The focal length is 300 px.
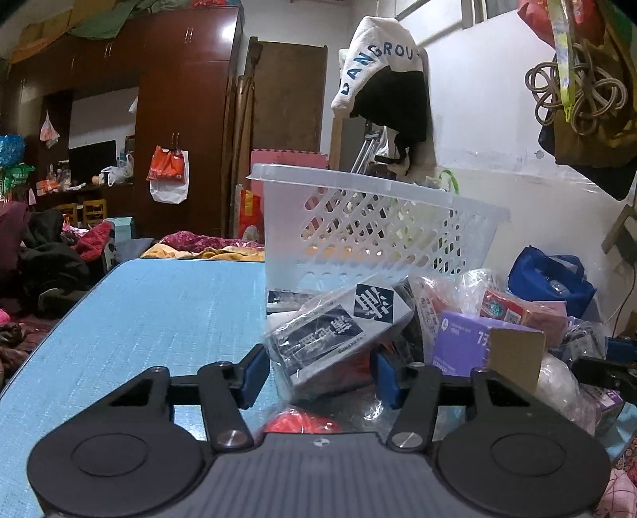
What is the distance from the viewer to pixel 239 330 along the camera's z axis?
0.767 feet

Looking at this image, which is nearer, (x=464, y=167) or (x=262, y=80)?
(x=464, y=167)

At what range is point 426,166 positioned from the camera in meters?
1.29

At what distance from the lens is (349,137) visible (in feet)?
8.49

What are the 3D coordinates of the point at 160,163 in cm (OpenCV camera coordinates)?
(-124.6, -93.3, 195.3)

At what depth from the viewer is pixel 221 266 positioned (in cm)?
36.0

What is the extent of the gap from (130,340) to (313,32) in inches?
128.02

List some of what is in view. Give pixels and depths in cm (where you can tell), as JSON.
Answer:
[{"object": "dark wardrobe", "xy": [179, 119], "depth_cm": 190.7}, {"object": "blue table", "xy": [159, 318], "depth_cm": 22.9}, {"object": "white lattice basket", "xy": [378, 227], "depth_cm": 26.1}, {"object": "purple box", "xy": [462, 339]}]

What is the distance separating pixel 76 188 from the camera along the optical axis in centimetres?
190.0

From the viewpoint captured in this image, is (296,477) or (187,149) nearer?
(296,477)

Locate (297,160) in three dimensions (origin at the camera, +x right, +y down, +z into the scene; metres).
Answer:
(-0.210, -1.150, 2.639)

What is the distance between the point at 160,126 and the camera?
189.3cm

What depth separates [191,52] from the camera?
168.5 cm

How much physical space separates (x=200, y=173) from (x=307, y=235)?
2.24 meters

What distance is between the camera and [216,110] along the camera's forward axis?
1.95 metres

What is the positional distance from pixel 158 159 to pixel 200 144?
0.35 metres

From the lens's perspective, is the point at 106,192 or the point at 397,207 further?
the point at 106,192

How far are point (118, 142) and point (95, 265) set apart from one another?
2.29 meters
